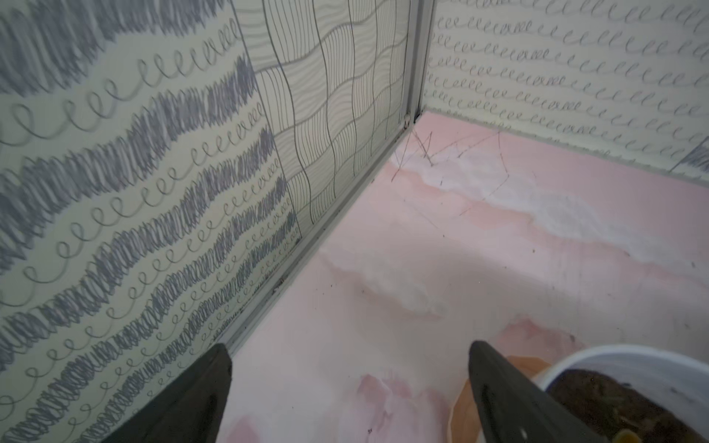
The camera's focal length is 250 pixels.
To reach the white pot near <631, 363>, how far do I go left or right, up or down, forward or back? Right 139mm, down 28mm and forward 16mm
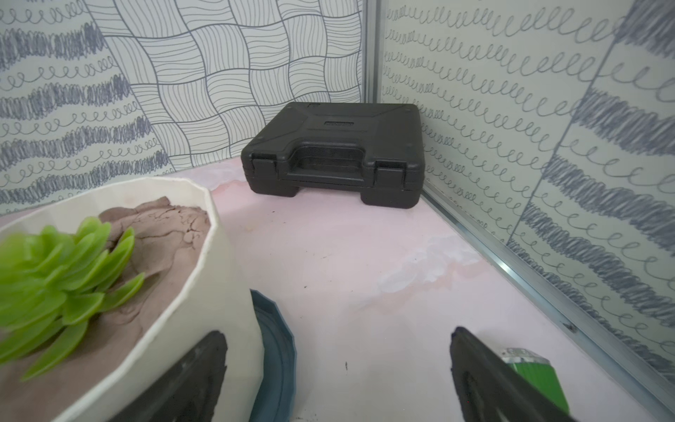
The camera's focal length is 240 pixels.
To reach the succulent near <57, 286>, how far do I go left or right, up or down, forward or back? Left 108mm, up 21mm and forward 5mm
